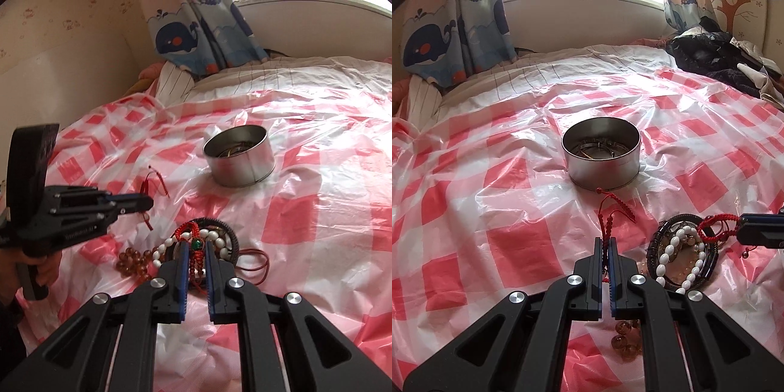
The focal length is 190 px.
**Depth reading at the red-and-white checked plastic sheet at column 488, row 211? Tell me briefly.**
It's 16.0 cm away.

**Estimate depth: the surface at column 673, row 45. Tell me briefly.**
Roughly 56.0 cm.

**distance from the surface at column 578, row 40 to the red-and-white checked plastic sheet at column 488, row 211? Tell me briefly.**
That's roughly 106.6 cm.

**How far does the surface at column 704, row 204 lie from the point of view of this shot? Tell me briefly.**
It's 19.1 cm away.

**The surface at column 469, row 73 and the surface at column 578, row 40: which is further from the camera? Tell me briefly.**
The surface at column 578, row 40 is deeper.

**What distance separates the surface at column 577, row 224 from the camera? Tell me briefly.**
Looks like 17.3 cm.

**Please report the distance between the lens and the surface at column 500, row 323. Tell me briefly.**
It's about 5.4 cm away.

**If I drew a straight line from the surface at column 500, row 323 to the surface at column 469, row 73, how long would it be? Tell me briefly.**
Looks like 91.5 cm.

